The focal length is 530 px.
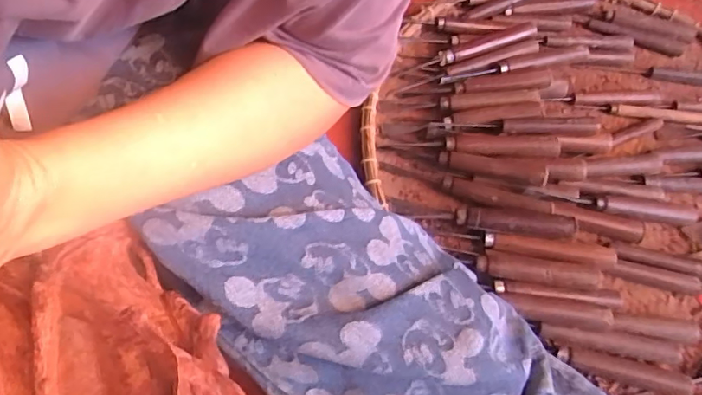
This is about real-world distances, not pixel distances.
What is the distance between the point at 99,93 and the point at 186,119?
10.9 cm

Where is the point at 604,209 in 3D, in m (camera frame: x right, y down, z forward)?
(0.246, 0.010, 0.535)

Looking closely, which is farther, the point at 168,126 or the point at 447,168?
the point at 447,168

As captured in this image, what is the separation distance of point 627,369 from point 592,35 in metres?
0.398

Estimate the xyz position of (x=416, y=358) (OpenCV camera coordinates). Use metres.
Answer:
(0.037, 0.092, 0.319)

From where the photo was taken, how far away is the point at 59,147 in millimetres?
214

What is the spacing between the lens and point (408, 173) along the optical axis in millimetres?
554

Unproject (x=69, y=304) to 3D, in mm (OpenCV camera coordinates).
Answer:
(-133, 50, 246)

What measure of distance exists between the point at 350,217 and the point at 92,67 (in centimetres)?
18.5

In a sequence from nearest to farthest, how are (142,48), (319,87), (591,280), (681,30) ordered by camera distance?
1. (319,87)
2. (142,48)
3. (591,280)
4. (681,30)

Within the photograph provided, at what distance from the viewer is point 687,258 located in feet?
1.721

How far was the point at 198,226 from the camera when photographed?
12.18 inches

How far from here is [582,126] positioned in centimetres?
54.8

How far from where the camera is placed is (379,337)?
0.319m

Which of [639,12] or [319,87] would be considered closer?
[319,87]

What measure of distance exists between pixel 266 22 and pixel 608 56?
0.533 meters

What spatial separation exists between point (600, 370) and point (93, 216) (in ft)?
1.364

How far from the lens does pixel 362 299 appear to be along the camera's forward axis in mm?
330

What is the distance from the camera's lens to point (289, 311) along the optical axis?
32.2 cm

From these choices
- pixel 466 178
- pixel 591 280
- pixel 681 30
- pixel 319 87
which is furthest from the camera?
pixel 681 30

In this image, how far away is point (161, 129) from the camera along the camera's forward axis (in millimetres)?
246

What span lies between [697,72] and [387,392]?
1.836 ft
